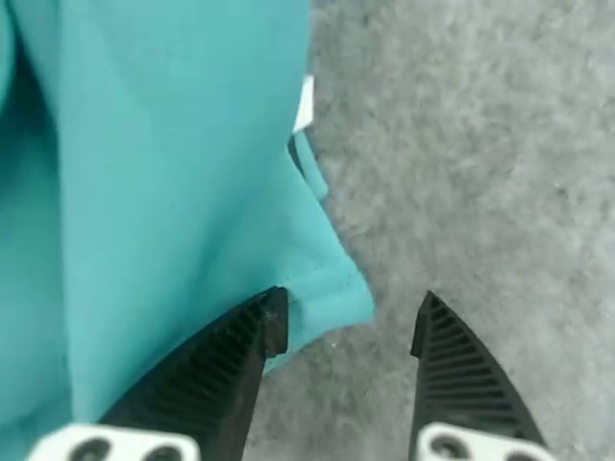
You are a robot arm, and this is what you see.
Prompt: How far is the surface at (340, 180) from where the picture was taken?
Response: Depth: 11.9cm.

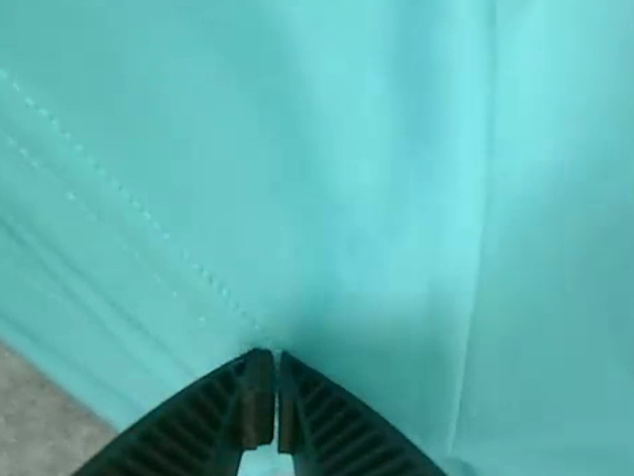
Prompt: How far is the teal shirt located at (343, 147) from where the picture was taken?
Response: Depth: 11.6cm.

